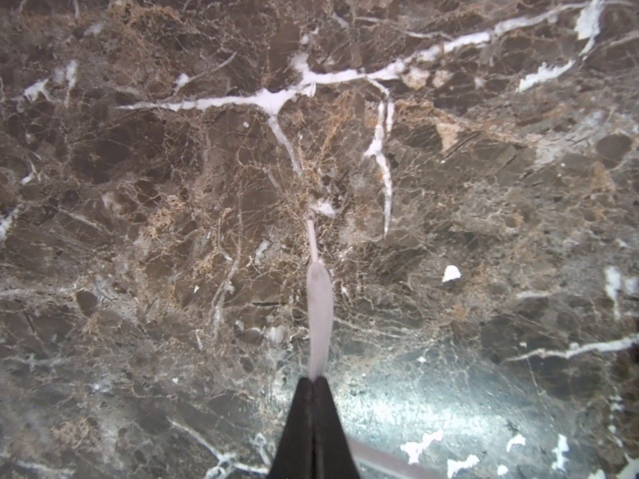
The distance between the lens and the spot at pixel [133, 125] is 0.169 meters.
The picture puts the spot at pixel [374, 451] at a depth of 0.171 meters.
The spot at pixel [377, 140] has a depth from the camera of 0.158 meters.
